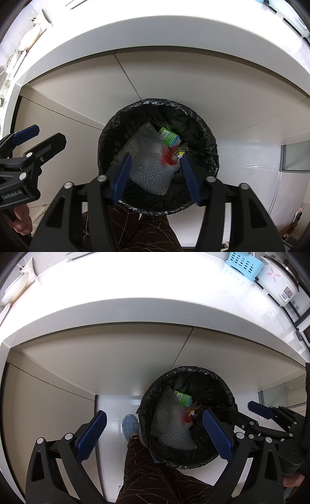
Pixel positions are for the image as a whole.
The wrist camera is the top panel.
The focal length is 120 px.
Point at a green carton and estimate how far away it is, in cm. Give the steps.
Position in the image: (168, 136)
Endpoints: (158, 131), (179, 144)
Size in the image = √((179 − 158)² + (144 − 131)²) = 25 px
Physical size ≈ 8.6 cm
Distance = focal length × physical size / size in the image = 120 × 8.6 / 25 = 41.3 cm
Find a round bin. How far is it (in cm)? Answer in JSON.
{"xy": [205, 132], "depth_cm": 24.9}
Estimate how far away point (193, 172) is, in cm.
8.9
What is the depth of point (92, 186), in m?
0.064
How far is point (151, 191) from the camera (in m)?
0.325
